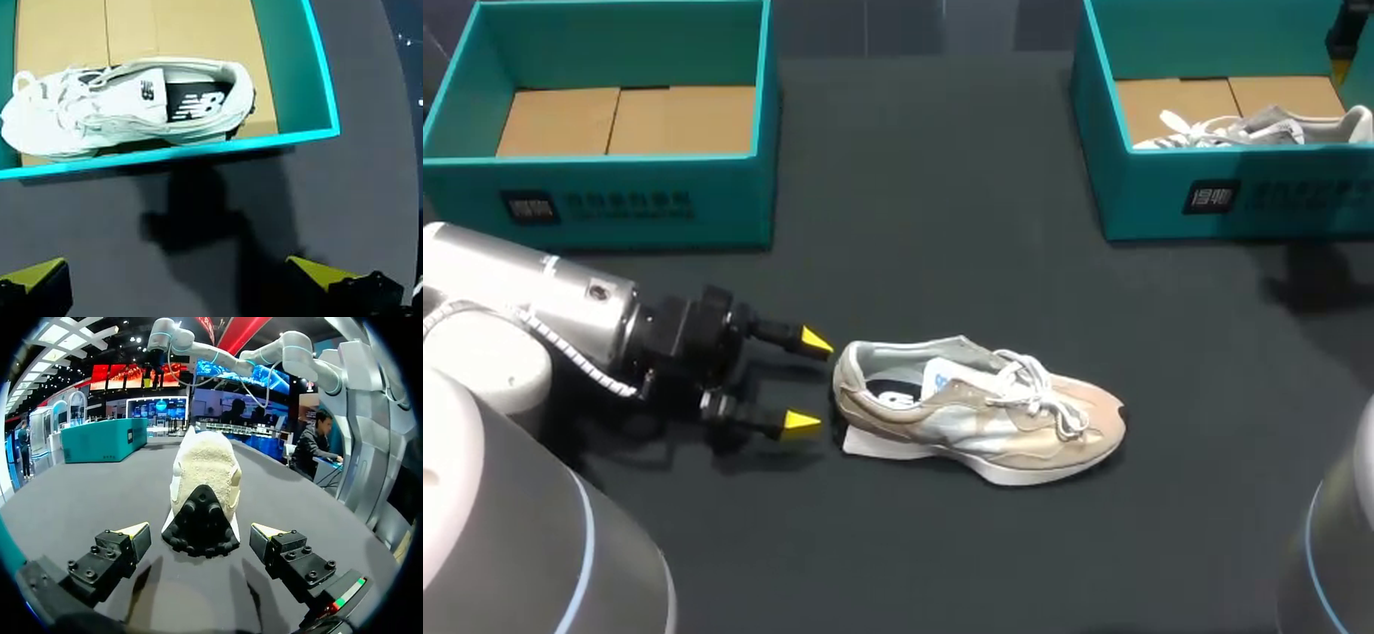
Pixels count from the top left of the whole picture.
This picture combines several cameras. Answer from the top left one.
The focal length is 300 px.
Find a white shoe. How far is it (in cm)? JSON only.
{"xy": [127, 109], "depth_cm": 27.4}
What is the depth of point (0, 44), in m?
0.332
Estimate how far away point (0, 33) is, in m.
0.329
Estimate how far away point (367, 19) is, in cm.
40.5
